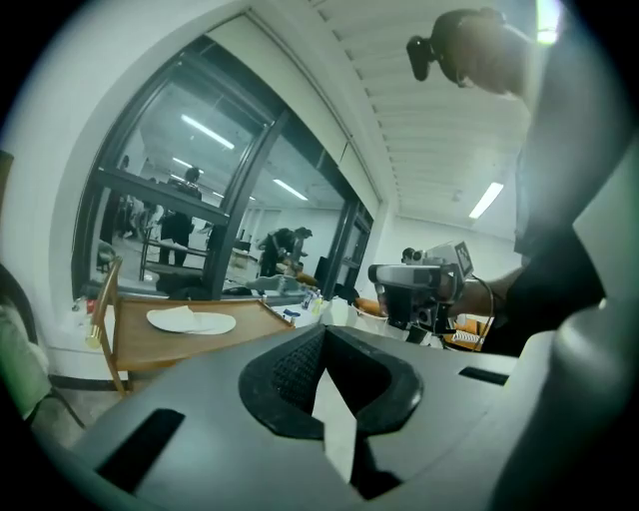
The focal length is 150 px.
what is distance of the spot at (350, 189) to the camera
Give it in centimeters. Maybe 208.3 cm.
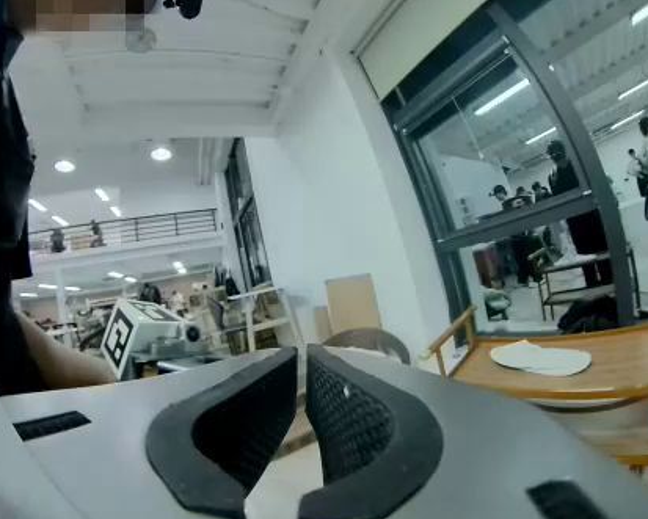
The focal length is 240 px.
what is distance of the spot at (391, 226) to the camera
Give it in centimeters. Maybe 133.1 cm.
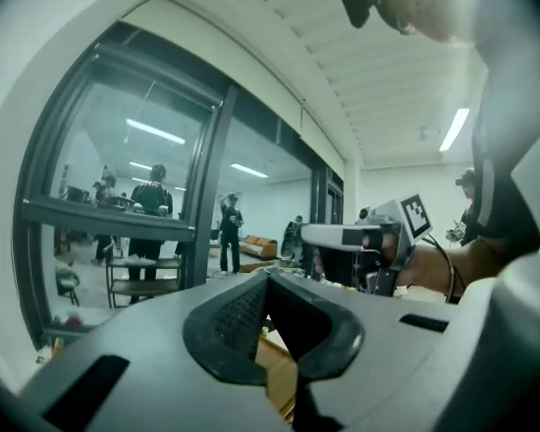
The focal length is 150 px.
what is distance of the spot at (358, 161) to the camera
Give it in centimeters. Maybe 282.1 cm.
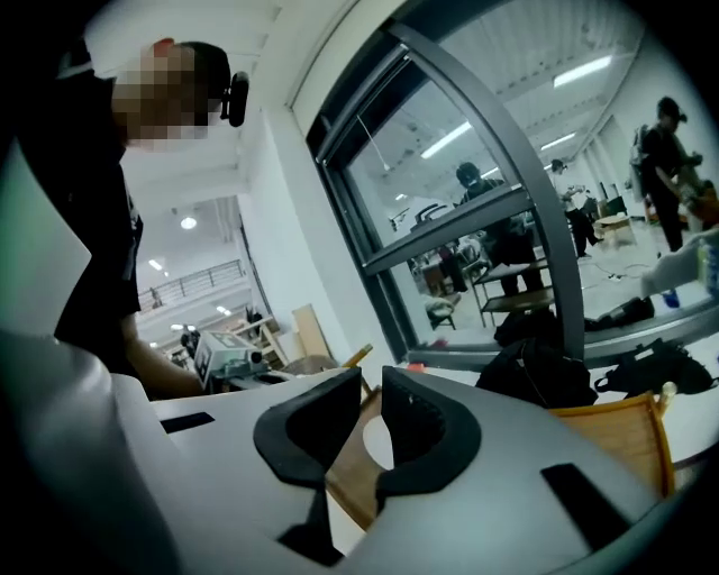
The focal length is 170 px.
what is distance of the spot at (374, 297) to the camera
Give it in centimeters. Maybe 105.1 cm.
